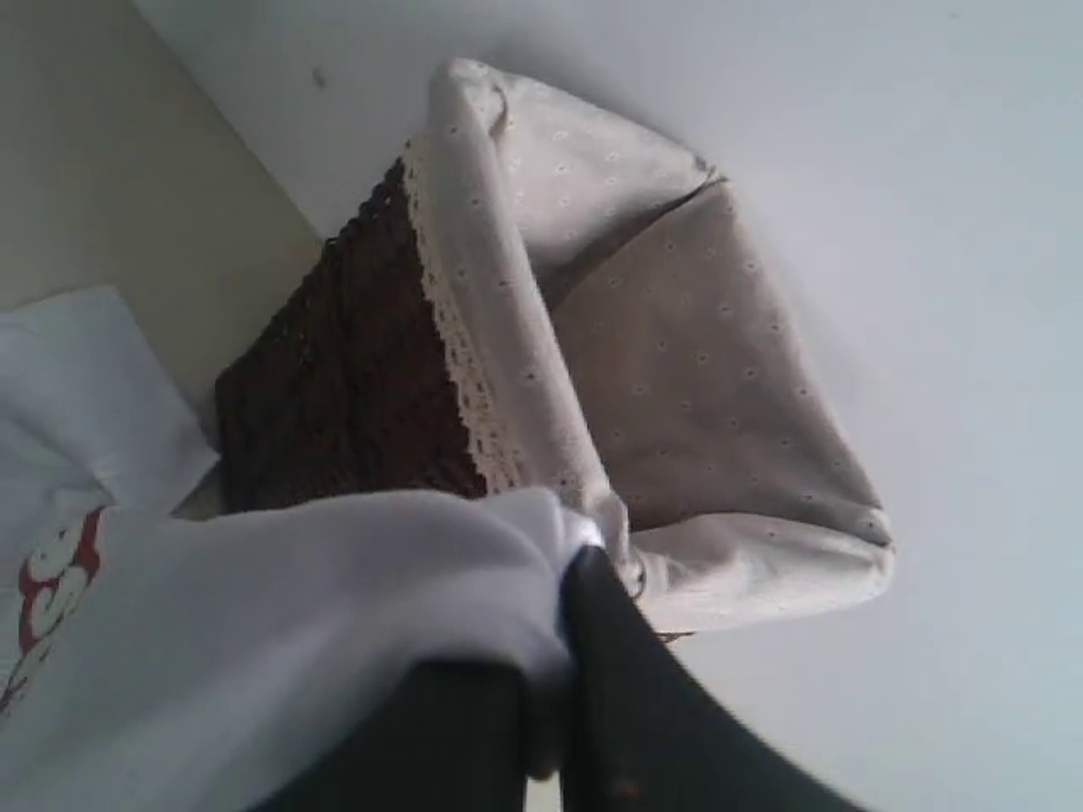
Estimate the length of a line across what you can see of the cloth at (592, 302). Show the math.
True size ≈ 29.4 cm
Endpoints: (478, 63), (744, 622)
Apparent size = √((744 − 478)² + (622 − 63)²) = 619 px
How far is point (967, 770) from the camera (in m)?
0.703
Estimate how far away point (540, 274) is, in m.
0.608
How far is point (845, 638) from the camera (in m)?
0.707
